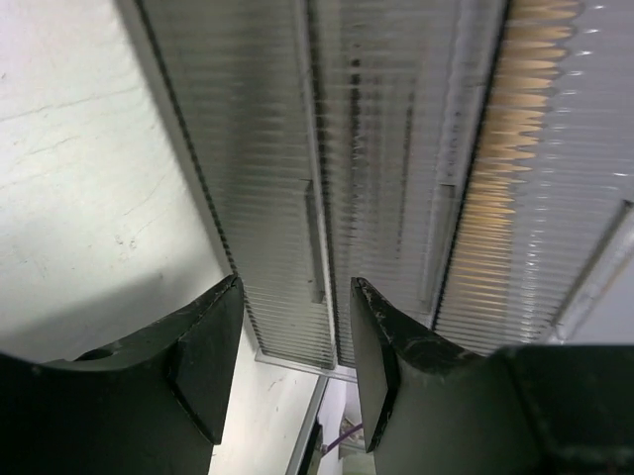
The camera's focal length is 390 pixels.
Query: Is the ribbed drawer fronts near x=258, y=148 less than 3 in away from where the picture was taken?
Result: no
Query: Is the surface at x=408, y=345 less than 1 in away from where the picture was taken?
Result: no
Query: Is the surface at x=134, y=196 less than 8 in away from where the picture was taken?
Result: yes
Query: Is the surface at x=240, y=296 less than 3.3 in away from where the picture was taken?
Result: no
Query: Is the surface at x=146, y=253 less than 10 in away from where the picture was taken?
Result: yes
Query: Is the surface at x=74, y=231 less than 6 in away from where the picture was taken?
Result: yes
